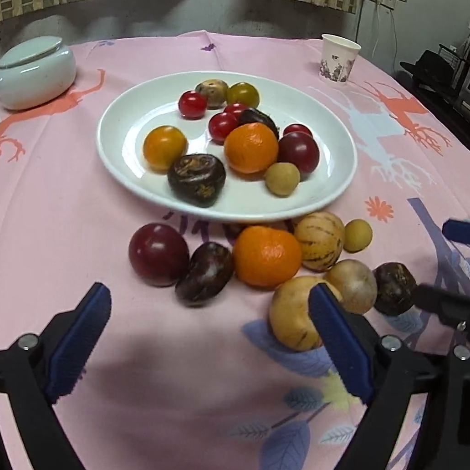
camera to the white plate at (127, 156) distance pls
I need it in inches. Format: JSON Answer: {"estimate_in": 9.9}
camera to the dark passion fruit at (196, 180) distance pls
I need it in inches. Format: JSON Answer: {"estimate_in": 8.0}
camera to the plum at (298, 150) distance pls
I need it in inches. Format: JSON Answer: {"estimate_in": 8.9}
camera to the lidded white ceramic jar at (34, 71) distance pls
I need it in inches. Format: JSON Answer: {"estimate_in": 11.7}
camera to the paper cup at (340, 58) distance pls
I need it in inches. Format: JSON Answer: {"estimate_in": 15.2}
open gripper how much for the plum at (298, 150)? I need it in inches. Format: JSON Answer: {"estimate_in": 1.5}
